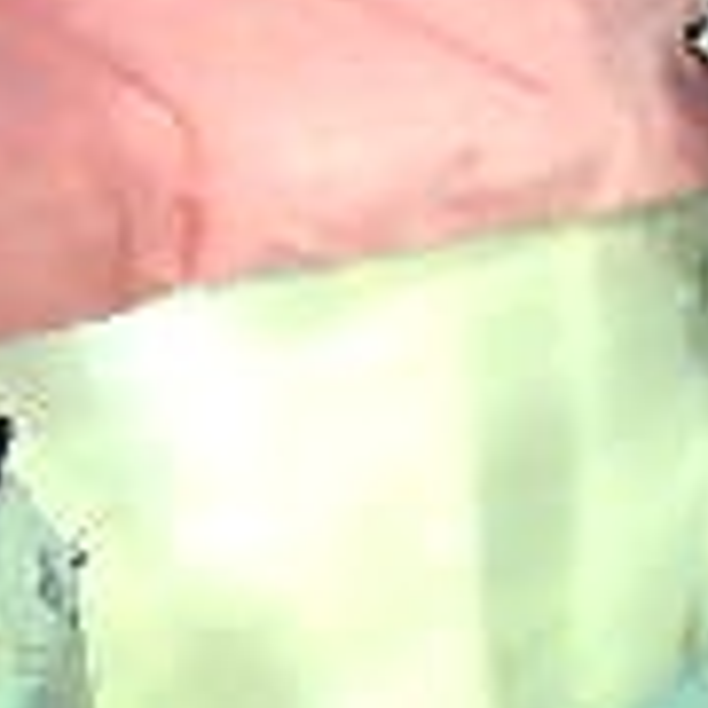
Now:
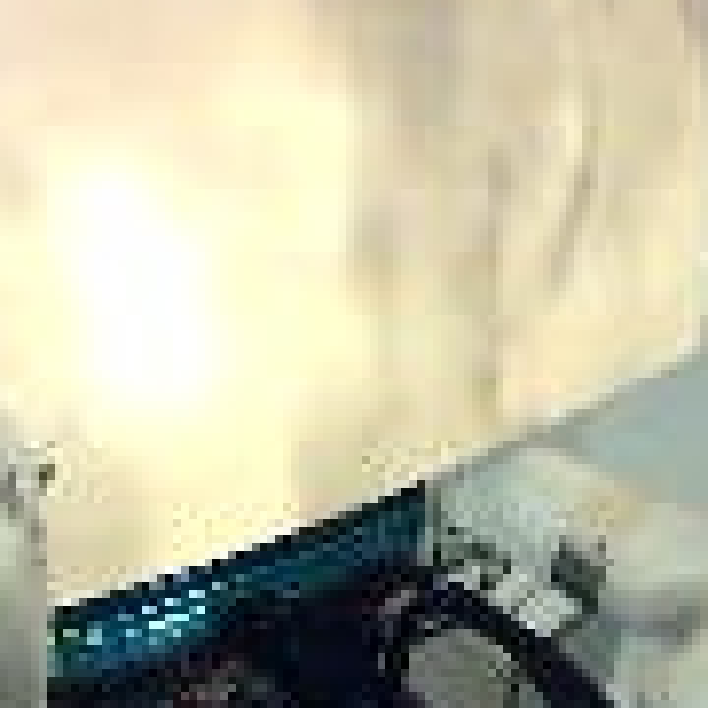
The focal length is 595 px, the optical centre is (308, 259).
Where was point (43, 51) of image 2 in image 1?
[176, 616]
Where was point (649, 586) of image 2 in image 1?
out of view
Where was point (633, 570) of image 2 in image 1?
out of view
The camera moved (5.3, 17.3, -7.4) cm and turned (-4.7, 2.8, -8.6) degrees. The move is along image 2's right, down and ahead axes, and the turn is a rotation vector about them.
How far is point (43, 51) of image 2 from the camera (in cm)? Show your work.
In image 1: (176, 616)
Lens distortion: too large to triangulate
Depth by eye ≈ 23.4 cm
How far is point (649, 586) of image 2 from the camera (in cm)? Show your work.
In image 1: out of view, so can't triangulate
Depth by eye ≈ 31.8 cm
